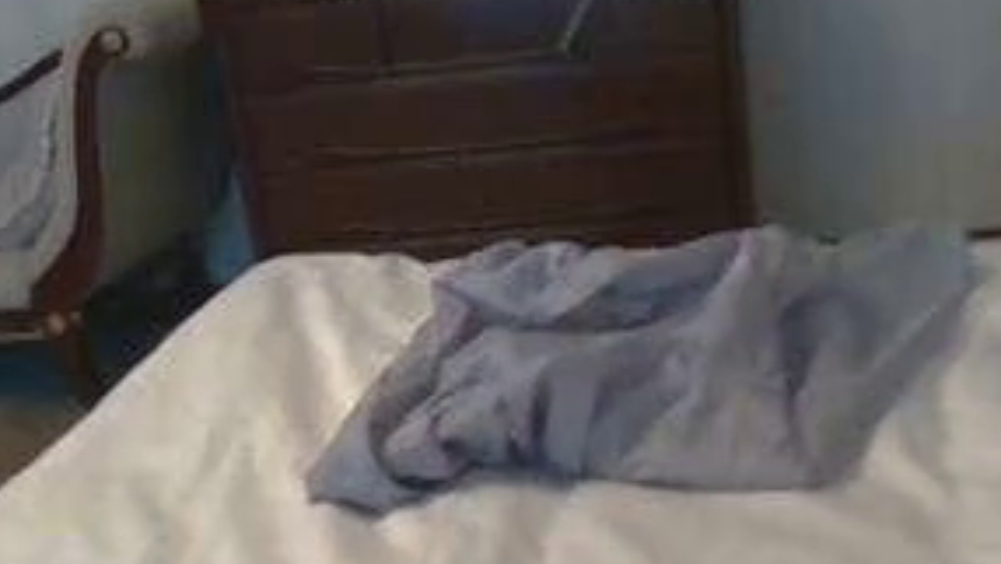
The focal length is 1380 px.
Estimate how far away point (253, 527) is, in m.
1.01
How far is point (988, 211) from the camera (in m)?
3.39
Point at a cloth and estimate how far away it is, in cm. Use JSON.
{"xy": [740, 362], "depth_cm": 106.6}
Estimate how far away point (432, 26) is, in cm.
291.6
